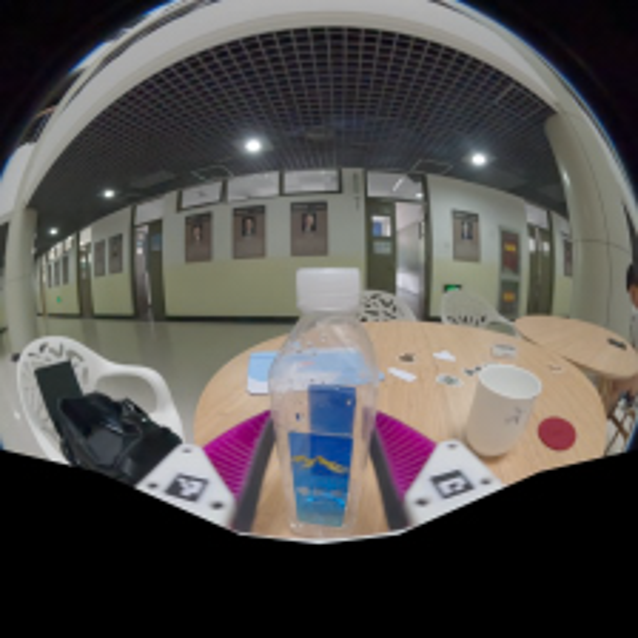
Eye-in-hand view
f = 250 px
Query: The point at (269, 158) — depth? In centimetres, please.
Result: 291 cm
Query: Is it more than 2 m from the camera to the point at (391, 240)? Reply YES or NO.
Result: YES
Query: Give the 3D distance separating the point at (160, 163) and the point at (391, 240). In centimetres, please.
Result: 371 cm
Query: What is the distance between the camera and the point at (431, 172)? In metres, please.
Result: 3.27 m
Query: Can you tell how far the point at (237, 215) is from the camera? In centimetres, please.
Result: 379 cm
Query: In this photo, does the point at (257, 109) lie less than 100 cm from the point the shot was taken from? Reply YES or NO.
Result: NO
